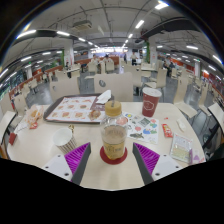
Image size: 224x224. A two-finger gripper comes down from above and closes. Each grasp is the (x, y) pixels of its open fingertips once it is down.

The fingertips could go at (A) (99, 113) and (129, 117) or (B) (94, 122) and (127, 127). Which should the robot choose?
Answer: A

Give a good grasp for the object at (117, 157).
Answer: [[93, 121], [133, 116]]

